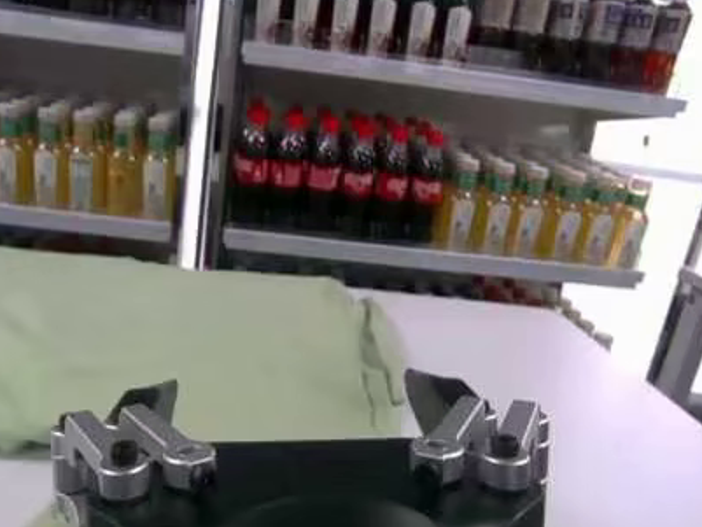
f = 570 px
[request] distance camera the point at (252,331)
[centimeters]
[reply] 54.5cm.
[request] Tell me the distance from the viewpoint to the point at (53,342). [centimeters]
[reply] 45.7cm.
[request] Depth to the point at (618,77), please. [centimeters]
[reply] 123.4cm.
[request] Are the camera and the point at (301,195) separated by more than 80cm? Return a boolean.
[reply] True
